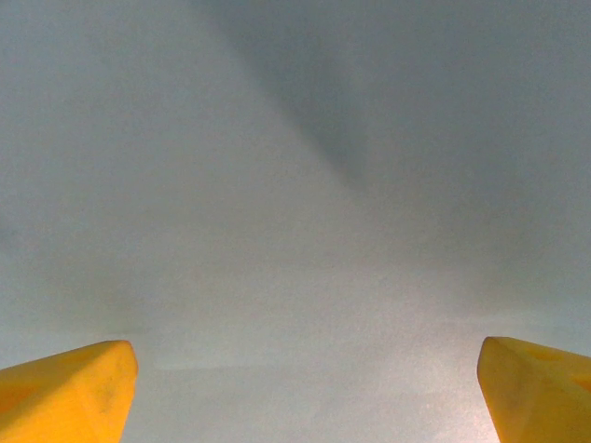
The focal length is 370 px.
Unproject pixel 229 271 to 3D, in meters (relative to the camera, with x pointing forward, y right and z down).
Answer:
(0.095, -0.017, 0.013)

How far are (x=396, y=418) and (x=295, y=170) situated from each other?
0.094 meters

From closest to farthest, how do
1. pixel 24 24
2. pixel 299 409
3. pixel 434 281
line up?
pixel 24 24, pixel 434 281, pixel 299 409

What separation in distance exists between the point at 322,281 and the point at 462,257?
3.7 centimetres

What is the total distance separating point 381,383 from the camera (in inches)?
4.51

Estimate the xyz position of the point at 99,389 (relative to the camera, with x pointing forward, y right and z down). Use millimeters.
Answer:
(79, -43, 36)

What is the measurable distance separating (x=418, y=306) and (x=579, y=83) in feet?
0.211

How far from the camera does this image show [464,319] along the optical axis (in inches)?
4.08

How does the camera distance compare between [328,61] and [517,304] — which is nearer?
[328,61]

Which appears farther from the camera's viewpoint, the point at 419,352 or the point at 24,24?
the point at 419,352

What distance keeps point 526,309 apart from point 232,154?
92mm

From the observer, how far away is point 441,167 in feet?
0.274

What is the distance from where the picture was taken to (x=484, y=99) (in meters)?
0.077

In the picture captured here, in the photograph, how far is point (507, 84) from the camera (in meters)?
0.076

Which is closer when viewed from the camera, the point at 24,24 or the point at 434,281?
the point at 24,24

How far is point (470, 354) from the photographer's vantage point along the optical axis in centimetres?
11.0

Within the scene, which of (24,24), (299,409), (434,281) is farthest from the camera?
(299,409)

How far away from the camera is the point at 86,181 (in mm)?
83

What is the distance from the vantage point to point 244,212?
8.8cm

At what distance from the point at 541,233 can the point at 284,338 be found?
0.074 m

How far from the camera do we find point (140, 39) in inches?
2.80

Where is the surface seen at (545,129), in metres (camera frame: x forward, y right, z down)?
(0.080, 0.056, -0.021)

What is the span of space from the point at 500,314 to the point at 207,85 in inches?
3.87
